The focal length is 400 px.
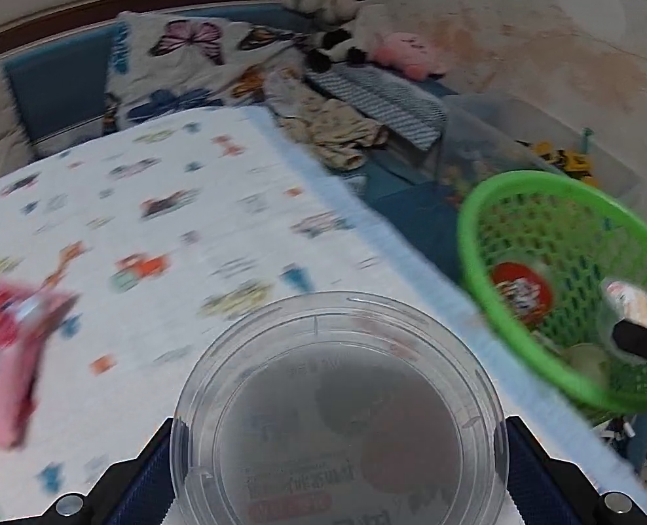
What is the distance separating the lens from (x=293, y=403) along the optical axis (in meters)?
0.12

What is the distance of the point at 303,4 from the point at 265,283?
124.2 centimetres

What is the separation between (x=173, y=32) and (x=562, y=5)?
1.00m

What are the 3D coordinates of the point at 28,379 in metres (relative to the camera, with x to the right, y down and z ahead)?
(-0.186, 0.066, 0.195)

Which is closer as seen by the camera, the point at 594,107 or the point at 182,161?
the point at 182,161

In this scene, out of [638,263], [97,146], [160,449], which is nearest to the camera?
[160,449]

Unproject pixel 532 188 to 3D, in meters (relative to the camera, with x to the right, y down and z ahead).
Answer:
(0.217, -0.083, 0.381)

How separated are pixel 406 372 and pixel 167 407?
14.9cm

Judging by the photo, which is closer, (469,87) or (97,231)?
(97,231)

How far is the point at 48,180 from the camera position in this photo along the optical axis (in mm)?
366

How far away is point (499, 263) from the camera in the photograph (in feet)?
1.35

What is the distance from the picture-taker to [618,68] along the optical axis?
2.193 ft

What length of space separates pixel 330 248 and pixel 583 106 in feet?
2.86

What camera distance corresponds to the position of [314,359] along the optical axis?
12.6cm

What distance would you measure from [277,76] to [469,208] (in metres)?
0.93

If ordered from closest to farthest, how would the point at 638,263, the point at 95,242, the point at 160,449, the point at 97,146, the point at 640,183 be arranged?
1. the point at 160,449
2. the point at 95,242
3. the point at 638,263
4. the point at 97,146
5. the point at 640,183

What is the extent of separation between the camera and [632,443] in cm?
50.2

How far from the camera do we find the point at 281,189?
0.37 metres

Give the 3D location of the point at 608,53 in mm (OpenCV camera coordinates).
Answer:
(648, -519, 674)

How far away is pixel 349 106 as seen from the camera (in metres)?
1.07

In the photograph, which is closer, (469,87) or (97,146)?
(97,146)

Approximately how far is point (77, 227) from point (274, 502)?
1.024 feet

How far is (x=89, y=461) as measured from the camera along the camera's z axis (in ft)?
0.57
